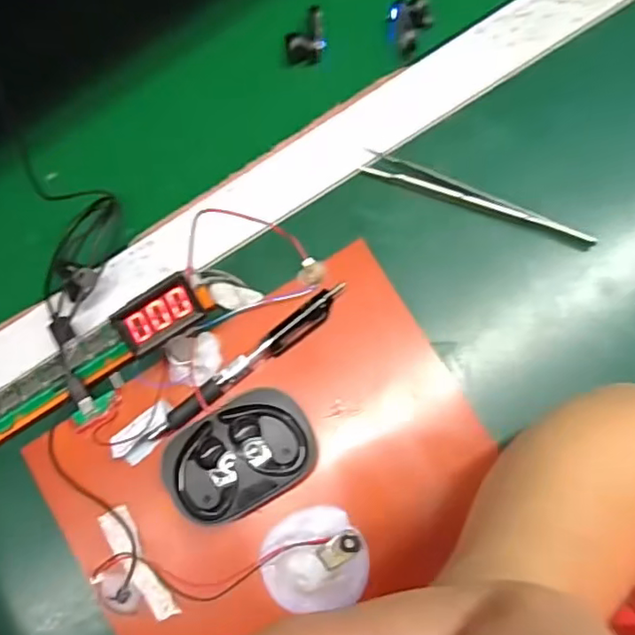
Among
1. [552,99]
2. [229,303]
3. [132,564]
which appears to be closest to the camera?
[132,564]

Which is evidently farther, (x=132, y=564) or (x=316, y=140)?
(x=316, y=140)

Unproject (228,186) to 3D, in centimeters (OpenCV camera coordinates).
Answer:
(-6.3, -8.2, 40.6)

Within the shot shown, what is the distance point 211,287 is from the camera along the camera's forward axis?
0.379m

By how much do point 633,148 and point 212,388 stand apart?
0.292 metres

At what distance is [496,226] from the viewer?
0.395 metres

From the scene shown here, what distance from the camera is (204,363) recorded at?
352mm

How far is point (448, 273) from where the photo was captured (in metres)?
0.408

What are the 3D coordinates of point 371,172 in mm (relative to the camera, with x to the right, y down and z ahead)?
(30, -86, 396)

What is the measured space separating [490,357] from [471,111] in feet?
0.520

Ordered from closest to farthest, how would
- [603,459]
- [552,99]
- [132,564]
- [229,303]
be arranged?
[603,459], [132,564], [229,303], [552,99]

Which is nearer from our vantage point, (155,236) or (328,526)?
(328,526)

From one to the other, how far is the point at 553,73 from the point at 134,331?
12.20 inches

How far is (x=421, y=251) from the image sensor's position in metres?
0.409

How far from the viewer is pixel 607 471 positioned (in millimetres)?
238

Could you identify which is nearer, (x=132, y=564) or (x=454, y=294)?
(x=132, y=564)

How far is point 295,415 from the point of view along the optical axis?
0.322 m

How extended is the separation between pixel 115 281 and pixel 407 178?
19.8 centimetres

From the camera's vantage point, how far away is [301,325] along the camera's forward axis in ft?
1.166

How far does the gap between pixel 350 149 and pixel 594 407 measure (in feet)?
0.741

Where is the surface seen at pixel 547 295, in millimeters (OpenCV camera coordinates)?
(141, -8, 387)

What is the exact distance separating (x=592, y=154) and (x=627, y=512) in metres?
0.246

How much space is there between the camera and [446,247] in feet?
1.331
